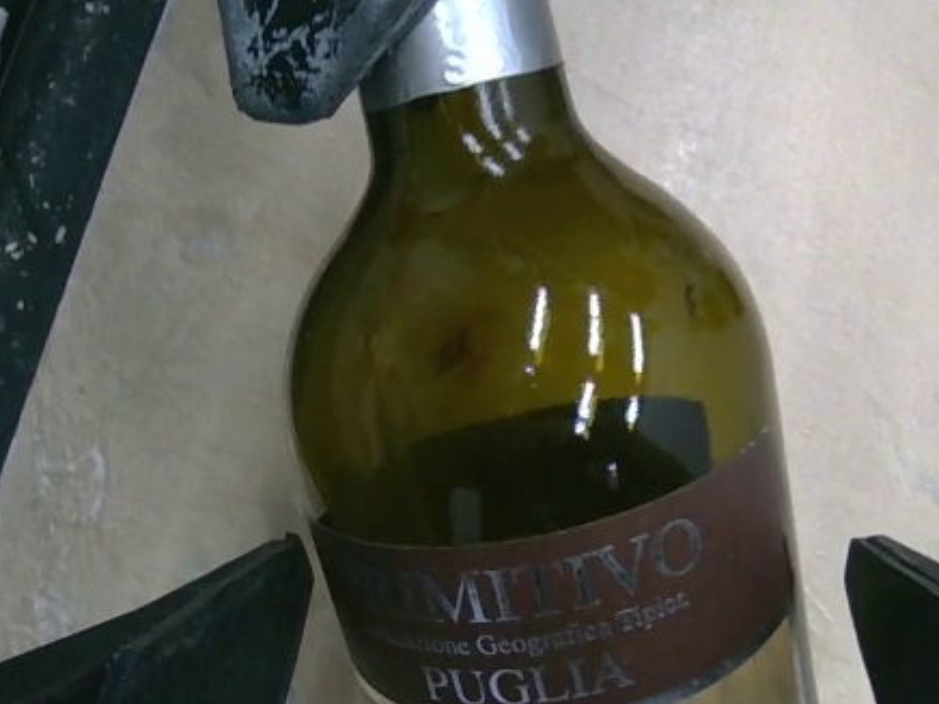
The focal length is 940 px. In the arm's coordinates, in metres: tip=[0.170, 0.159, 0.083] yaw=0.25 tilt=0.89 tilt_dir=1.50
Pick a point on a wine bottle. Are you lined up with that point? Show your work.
Wine bottle: pixel (533, 407)
Where the gripper would land if lowered straight down: (577, 553)
Error right in the picture ≈ -0.017 m
Error up in the picture ≈ 0.023 m
Picture right, in the arm's axes = (cos(yaw), sin(yaw)) = (cos(0.25), sin(0.25)) = (0.969, 0.247)
Picture up, in the arm's axes = (-sin(yaw), cos(yaw)) = (-0.247, 0.969)
Move = error right × picture right + error up × picture up = -0.017 × (0.969, 0.247) + 0.023 × (-0.247, 0.969) = (-0.022, 0.018) m
Target = tip + move = (0.170, 0.159) + (-0.022, 0.018) = (0.148, 0.177) m
Length of the move = √((-0.022)² + 0.018²) = 0.028 m
Lined up (within 0.02 m)? 0.028 ≥ 0.02, so no
